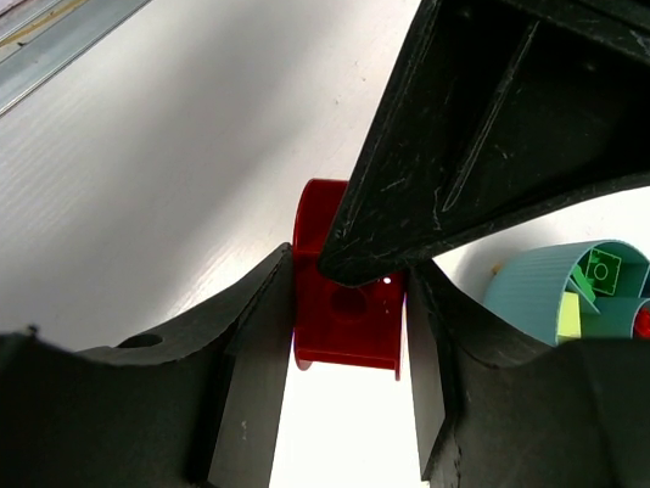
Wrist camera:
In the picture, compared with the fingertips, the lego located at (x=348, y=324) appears lower.
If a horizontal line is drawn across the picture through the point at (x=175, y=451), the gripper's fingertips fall above it.
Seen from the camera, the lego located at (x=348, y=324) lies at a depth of 13.2 centimetres.
